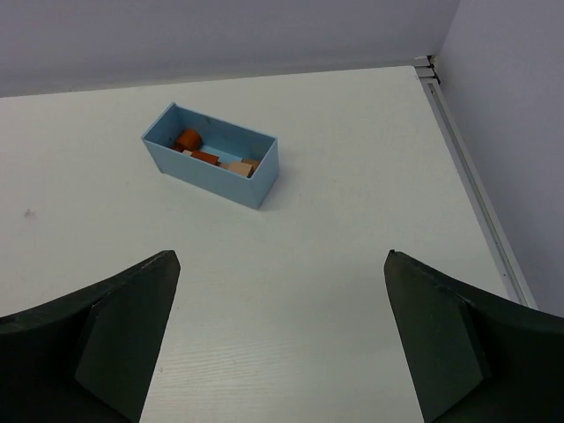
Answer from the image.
Input: What about the orange-brown block @ <190, 140>, within 0.18 m of the jaw tips?
(A) No
(B) Yes
Output: (A)
Input: Say whether the light blue box @ <230, 141> is less than 0.23 m from the pincer tips.
(A) Yes
(B) No
Output: (B)
